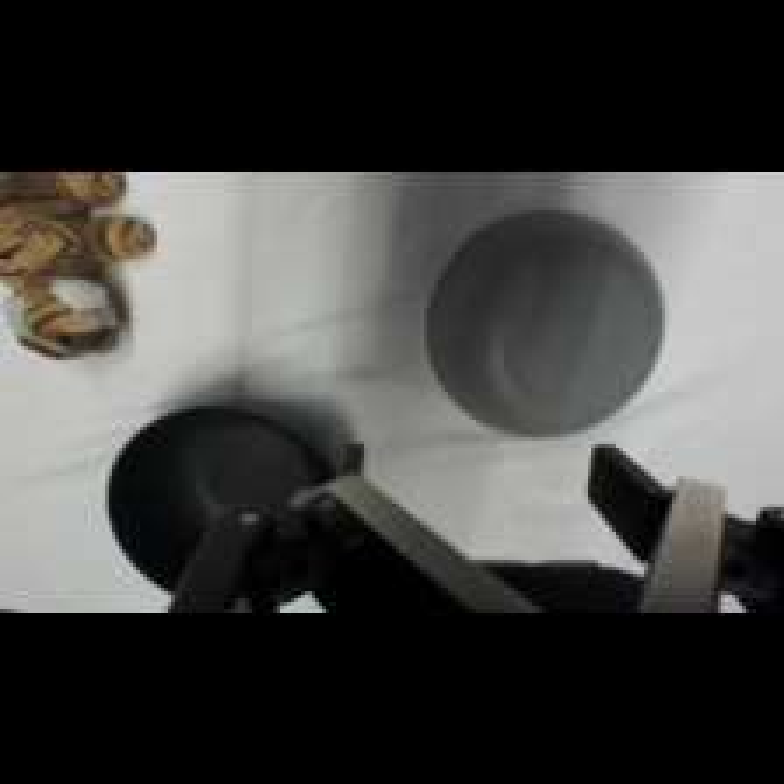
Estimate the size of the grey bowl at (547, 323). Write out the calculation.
Actual span: about 15.4 cm
Edges: (428, 323), (663, 323)
Span in the image = 663 - 428 = 235 px
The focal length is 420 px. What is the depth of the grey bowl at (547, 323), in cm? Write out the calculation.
Depth = focal length * actual span / span in the image = 420 * 15.4 / 235 = 27.5 cm
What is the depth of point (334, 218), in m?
0.302
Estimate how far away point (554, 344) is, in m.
0.272
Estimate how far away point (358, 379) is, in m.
0.339
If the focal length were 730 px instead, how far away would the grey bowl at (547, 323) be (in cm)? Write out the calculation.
Depth = focal length * actual span / span in the image = 730 * 15.4 / 235 = 47.8 cm
